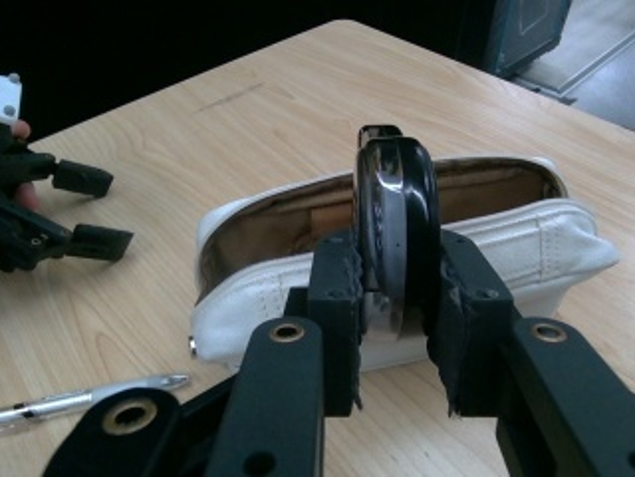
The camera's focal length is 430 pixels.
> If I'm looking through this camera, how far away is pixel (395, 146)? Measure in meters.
0.094
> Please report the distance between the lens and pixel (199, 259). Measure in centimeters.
22.5
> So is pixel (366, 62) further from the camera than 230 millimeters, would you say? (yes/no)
Yes.
